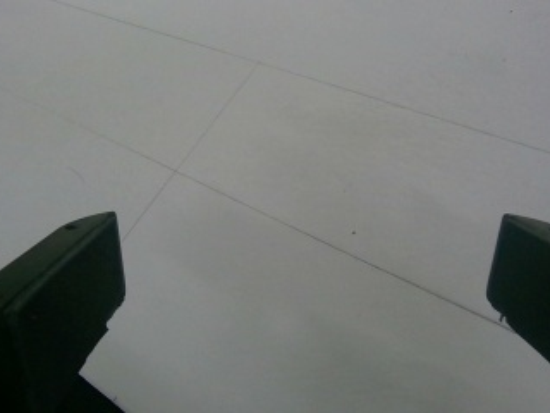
distance from camera to the spot at (124, 164) in centimetres? Number only.
22.3
distance from camera to the spot at (401, 197) in centimetres? Number only.
18.8
How long would a straight line from the spot at (311, 193) to the spot at (363, 238) be in centimetres? Number only.
3.5
distance from the spot at (226, 148) to the spot at (124, 164) in centimetres? Number only.
6.3
What's the distance to the spot at (311, 193) from the camera position in centimetres? Number only.
19.6
Checking: how far is the spot at (368, 128) from my camera right now in centimetres? Number only.
20.9
Tell me how far it is between the spot at (425, 207) and the spot at (401, 197). (in centimetres) Number only.
1.2
